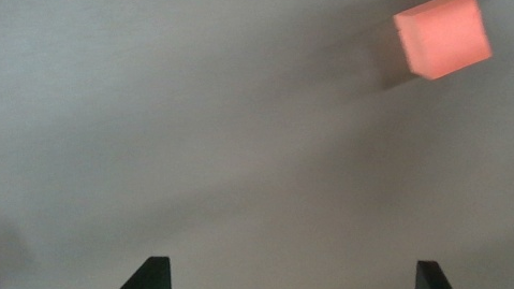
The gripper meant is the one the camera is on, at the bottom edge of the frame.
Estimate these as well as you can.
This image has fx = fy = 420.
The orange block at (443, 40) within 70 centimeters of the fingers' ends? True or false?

True.

